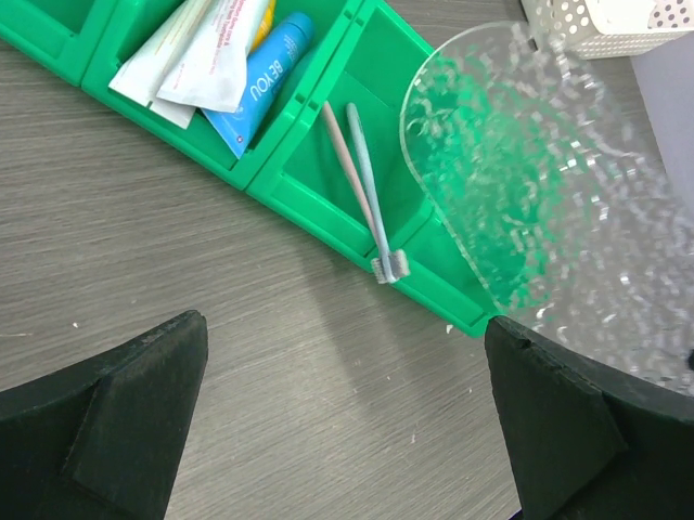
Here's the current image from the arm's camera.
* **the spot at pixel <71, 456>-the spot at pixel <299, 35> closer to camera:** spot at pixel <71, 456>
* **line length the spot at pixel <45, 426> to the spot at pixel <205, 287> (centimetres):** 28
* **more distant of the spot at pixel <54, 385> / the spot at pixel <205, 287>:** spot at pixel <205, 287>
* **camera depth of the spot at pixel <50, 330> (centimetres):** 29
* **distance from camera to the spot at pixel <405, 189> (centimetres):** 39
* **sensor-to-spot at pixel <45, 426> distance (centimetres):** 7
